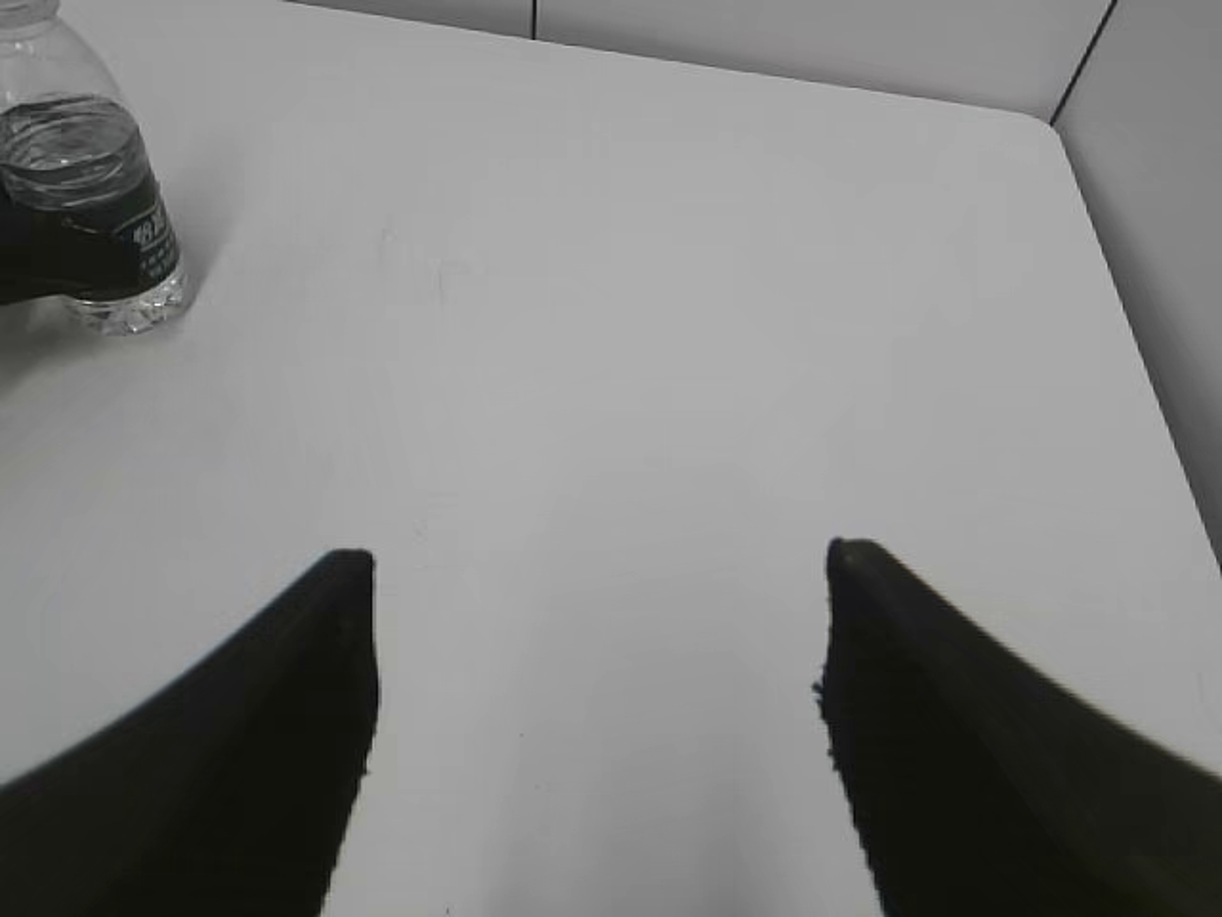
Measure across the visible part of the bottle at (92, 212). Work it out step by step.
Physical span ~ 12.4 cm
Endpoints: (92, 50), (92, 323)
Apparent span = 323 - 50 = 273 px
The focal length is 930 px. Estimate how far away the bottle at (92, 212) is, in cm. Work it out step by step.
Distance = focal length * physical span / apparent span = 930 * 12.4 / 273 = 42.2 cm
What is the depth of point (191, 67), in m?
0.62
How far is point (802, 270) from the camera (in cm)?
55.8
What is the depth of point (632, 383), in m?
0.49
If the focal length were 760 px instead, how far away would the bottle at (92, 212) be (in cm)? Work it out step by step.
Distance = focal length * physical span / apparent span = 760 * 12.4 / 273 = 34.5 cm
